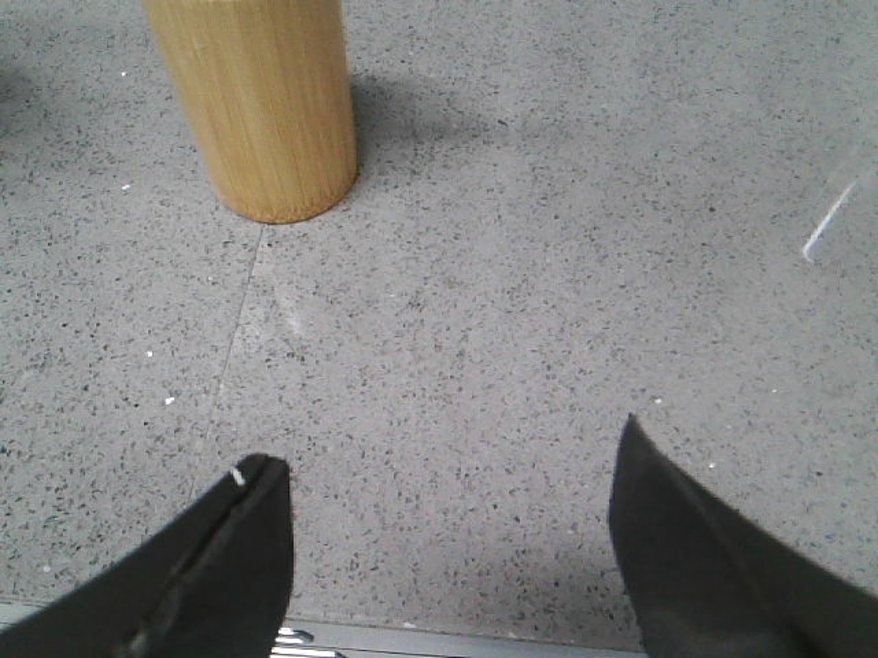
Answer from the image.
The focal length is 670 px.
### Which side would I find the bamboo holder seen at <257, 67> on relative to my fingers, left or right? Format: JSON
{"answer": "left"}

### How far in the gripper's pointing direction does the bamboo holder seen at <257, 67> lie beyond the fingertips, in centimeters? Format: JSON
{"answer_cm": 18.8}

